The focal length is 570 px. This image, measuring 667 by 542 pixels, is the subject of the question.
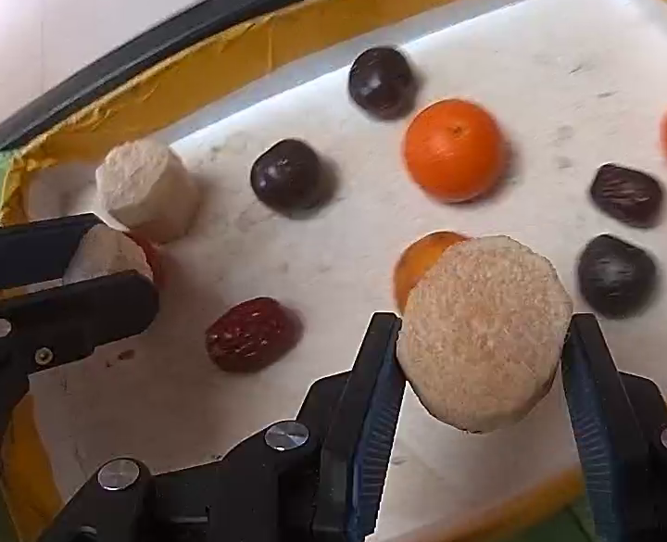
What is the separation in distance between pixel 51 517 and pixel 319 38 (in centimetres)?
20.2

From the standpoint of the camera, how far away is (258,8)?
0.847ft

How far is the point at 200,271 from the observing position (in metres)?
0.21

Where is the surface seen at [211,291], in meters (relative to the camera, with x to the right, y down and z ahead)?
(-0.045, 0.008, 0.207)

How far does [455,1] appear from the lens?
21.9 cm

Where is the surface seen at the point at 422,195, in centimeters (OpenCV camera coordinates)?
(3.2, -2.7, 20.0)

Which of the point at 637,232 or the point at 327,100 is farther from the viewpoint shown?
the point at 327,100

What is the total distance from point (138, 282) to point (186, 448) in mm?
68

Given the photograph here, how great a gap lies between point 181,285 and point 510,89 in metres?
0.15

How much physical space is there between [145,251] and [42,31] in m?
1.91

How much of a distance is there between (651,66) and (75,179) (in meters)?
0.25

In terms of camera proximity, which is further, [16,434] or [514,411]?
[16,434]

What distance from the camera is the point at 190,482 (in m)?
0.08

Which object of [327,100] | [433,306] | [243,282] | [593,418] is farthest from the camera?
[327,100]

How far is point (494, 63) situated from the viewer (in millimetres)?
216

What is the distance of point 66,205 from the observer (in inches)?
9.42

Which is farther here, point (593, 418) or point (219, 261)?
point (219, 261)

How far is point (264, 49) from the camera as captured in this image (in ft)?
0.71

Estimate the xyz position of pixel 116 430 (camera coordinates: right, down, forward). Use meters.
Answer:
(-0.081, 0.059, 0.193)

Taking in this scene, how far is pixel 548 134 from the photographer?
0.645ft

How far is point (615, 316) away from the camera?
0.16 m

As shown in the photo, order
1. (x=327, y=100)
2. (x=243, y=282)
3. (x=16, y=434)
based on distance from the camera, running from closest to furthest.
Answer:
(x=16, y=434)
(x=243, y=282)
(x=327, y=100)

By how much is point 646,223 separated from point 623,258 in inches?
1.21
